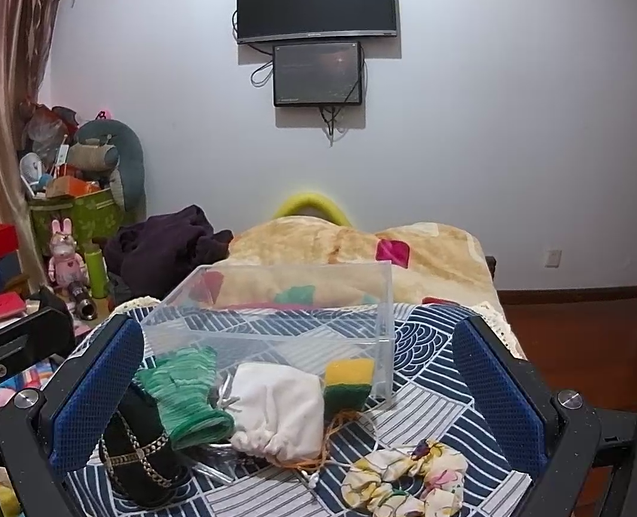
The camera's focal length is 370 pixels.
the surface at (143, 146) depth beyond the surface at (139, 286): 0.9 m.
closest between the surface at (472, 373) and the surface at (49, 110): The surface at (472, 373).
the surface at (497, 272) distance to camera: 1.8 m.
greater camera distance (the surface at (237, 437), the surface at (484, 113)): The surface at (484, 113).
